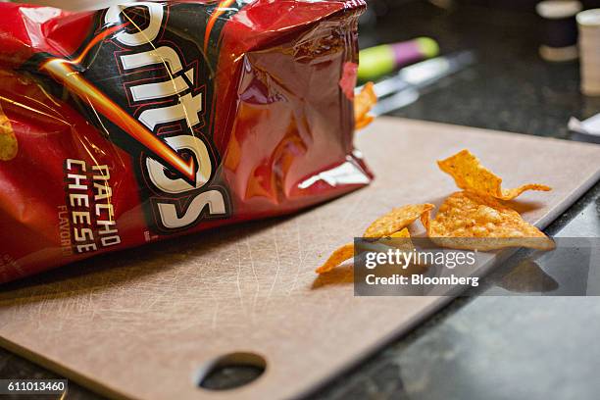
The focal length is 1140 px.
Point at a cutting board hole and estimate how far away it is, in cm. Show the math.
Pixel: (231, 371)
Opposite edges: (197, 380), (266, 362)
Size in the image = √((266 − 197)² + (380 − 362)²) = 71 px
Actual size ≈ 2.5 cm
Depth = focal length × actual size / size in the image = 1140 × 2.5 / 71 = 40.1 cm
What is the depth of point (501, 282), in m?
0.430
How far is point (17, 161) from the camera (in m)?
0.452
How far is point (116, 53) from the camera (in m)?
0.464
